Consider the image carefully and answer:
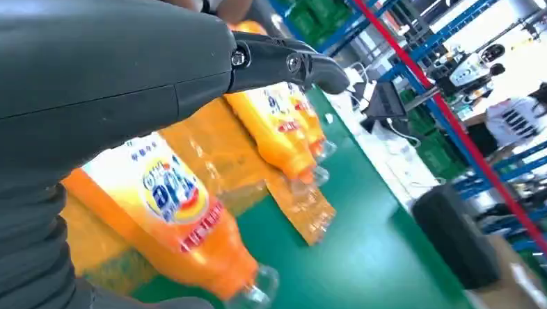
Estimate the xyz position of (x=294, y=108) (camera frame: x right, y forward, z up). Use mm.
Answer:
(38, 545, 83)

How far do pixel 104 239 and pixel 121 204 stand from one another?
4.5 cm

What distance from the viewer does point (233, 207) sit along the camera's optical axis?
0.39m

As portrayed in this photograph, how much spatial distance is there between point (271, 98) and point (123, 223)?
329mm

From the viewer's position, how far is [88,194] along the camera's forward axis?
0.24 metres

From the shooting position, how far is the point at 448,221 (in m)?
0.75

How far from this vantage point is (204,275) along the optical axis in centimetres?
25.4

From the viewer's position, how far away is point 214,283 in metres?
0.26

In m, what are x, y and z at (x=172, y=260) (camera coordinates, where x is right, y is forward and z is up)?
(-0.085, 0.248, -0.089)

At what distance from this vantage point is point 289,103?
0.55m

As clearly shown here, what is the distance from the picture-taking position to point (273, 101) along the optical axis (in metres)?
0.51

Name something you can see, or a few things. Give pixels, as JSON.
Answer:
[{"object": "bottle", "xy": [179, 227]}]

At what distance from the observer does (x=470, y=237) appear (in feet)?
2.40
